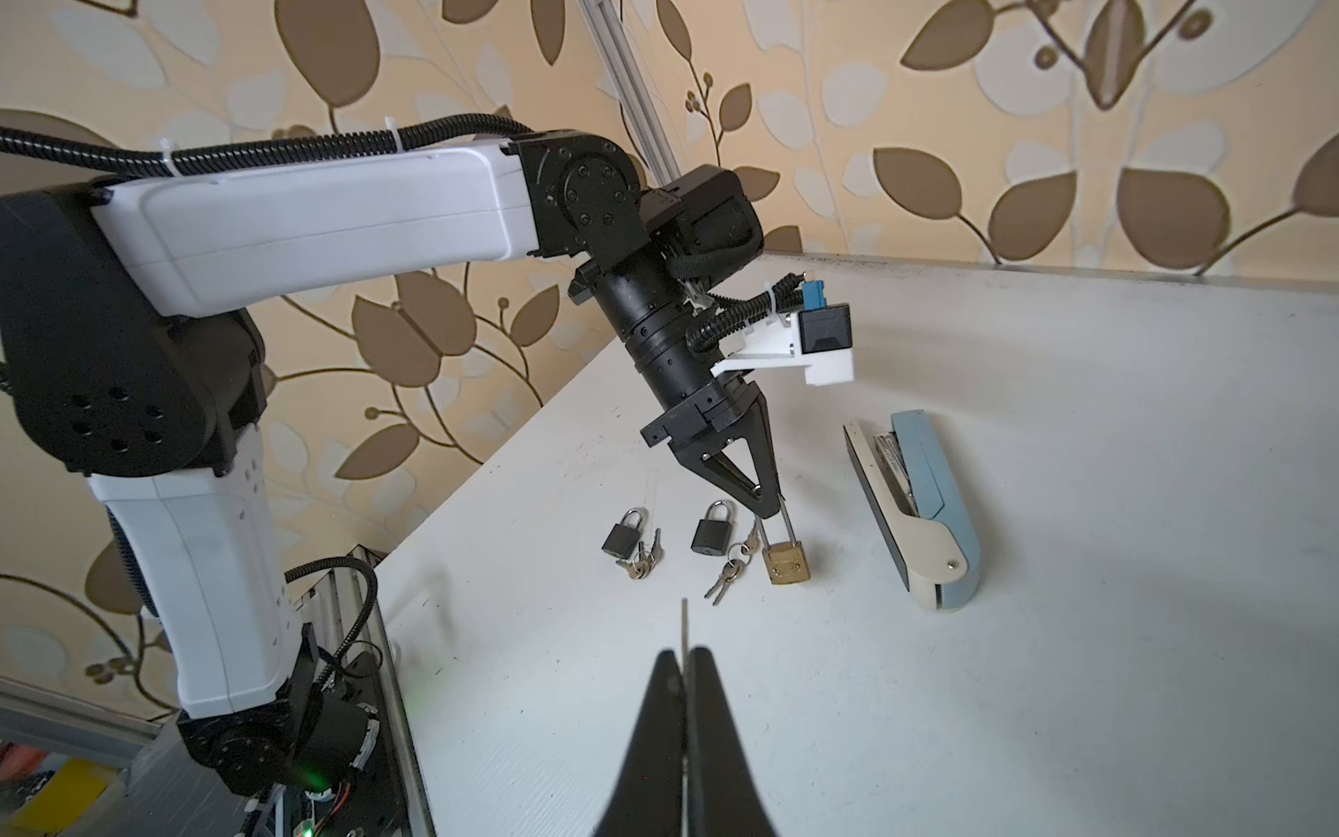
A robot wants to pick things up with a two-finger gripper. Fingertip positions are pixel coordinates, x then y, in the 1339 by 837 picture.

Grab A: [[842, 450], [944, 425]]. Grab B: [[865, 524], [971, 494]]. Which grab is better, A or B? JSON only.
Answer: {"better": "B", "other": "off_balance"}

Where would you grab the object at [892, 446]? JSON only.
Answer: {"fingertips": [[864, 521], [970, 494]]}

